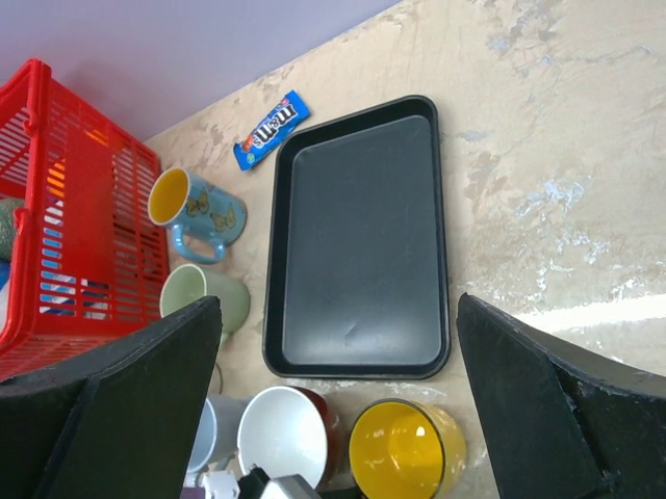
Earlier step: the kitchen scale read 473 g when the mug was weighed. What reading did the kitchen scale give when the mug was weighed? The kitchen scale read 473 g.
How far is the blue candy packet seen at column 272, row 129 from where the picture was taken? approx. 0.629 meters
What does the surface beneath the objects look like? It is a light beige surface with worn, patchy marks.
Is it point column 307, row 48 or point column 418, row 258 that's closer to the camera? point column 418, row 258
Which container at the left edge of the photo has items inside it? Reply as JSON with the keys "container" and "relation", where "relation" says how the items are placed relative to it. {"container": "red plastic basket", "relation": "in"}
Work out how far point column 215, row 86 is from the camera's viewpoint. approx. 0.721 meters
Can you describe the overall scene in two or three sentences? A black rectangular tray lies empty in the middle of a worn, light-coloured surface, with a blue M&M's packet near its top left corner. Several mugs stand to the left of the tray and below it, and a red plastic basket with things in it is at the left edge. Two dark gripper fingers reach in from the lower left and lower right.
